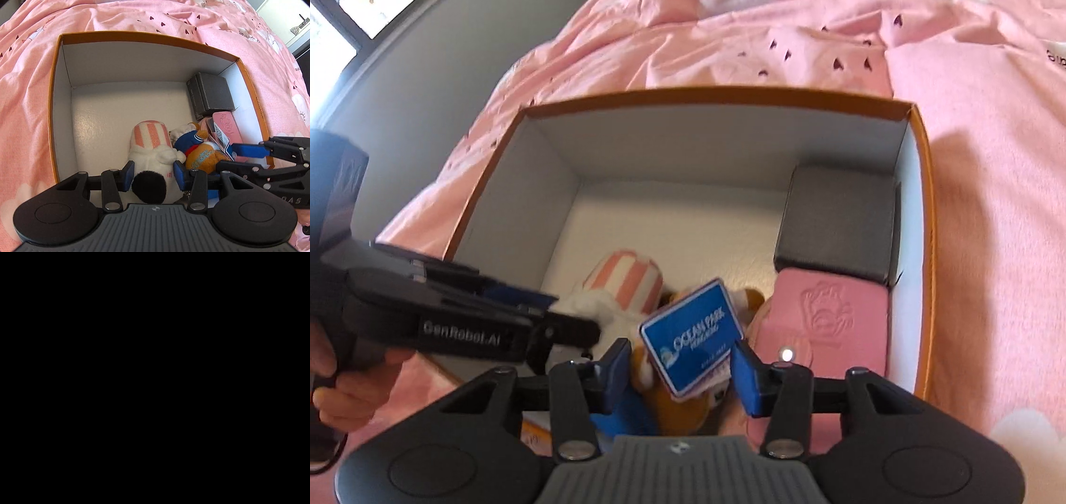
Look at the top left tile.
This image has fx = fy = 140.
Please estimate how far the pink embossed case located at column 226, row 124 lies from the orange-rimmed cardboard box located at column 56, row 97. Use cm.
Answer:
26 cm
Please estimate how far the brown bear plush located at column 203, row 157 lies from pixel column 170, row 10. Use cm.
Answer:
41 cm
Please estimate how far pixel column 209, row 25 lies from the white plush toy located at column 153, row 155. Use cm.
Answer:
41 cm
